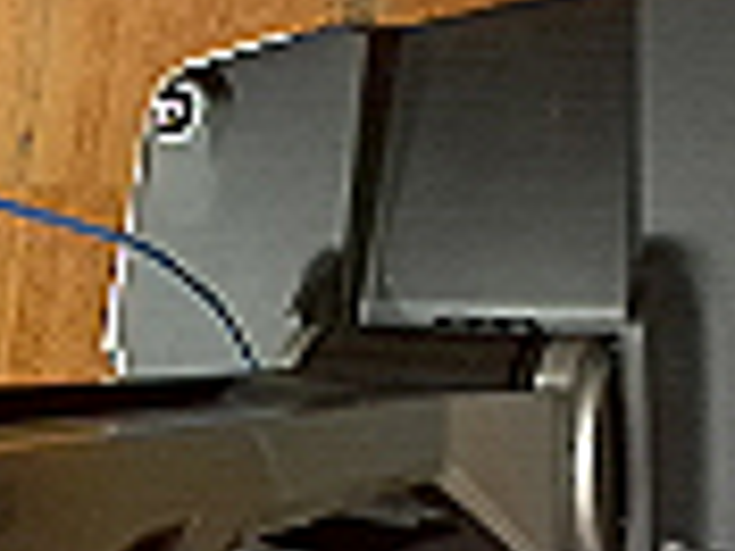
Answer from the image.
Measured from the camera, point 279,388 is 31.5cm away.
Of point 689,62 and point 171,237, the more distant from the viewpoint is point 171,237.
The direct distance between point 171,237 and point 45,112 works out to 68.9cm.
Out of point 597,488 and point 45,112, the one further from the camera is point 45,112.
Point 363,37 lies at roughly 55.7cm from the camera.
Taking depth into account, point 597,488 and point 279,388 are 15.1cm apart.
